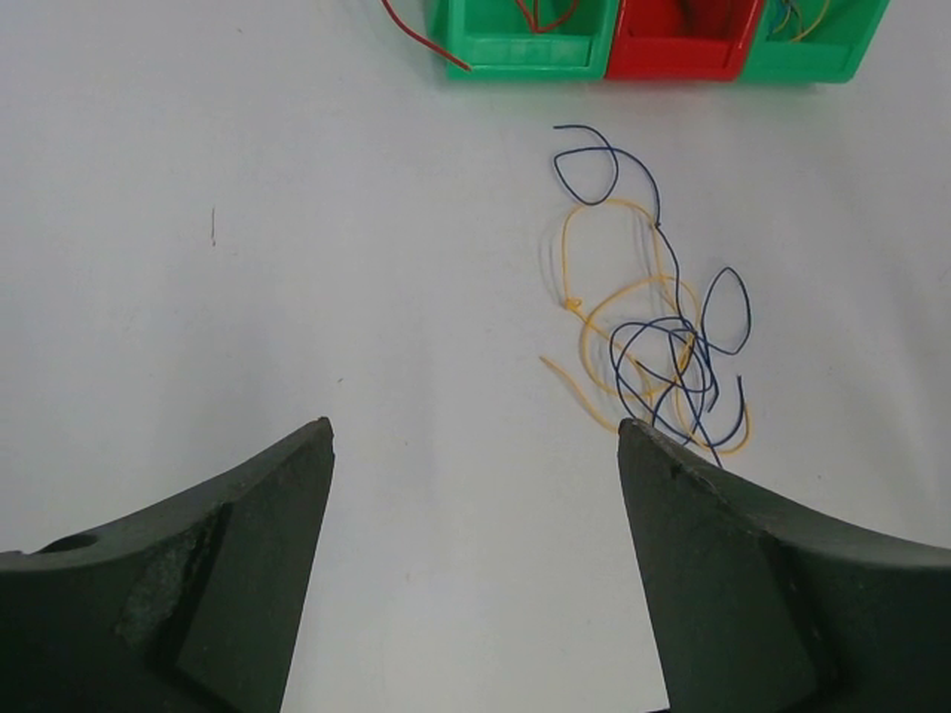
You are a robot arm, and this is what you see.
how far is the hand from the red bin at (659,40) at the finger tips
Answer:
roughly 40 cm
